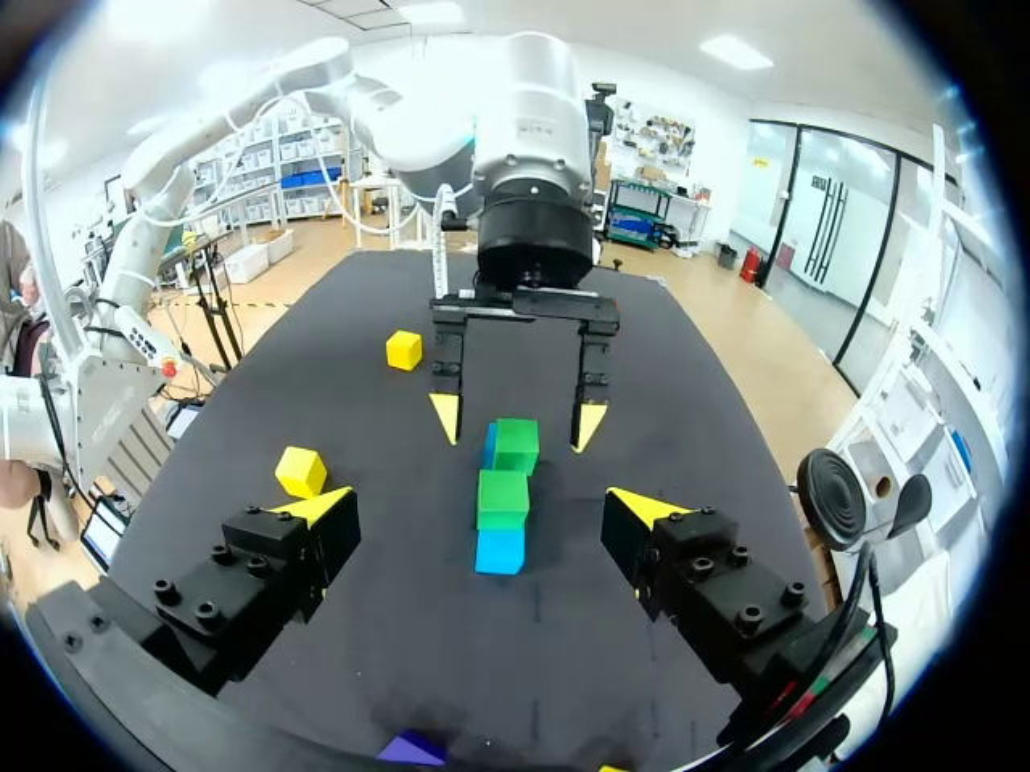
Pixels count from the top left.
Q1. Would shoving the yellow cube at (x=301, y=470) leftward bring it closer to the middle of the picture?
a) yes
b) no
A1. b) no

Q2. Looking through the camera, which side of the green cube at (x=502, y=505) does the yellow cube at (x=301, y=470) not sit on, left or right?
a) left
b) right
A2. b) right

